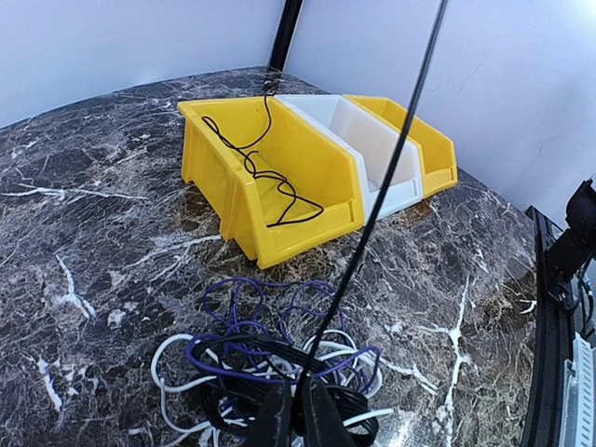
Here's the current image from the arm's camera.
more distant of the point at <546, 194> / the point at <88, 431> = The point at <546, 194>.
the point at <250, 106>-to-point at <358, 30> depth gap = 11.9 inches.
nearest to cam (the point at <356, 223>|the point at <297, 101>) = The point at <356, 223>.
